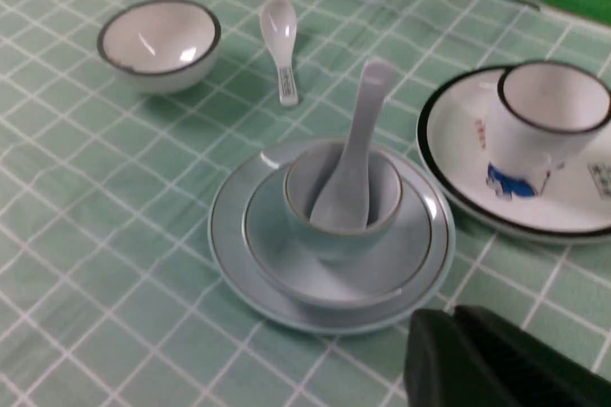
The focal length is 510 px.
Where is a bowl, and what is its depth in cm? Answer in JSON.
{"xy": [157, 43], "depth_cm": 50.7}
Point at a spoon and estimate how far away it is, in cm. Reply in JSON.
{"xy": [278, 18], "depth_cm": 53.2}
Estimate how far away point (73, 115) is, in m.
0.496
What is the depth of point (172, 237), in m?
0.411
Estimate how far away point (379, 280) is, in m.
0.360
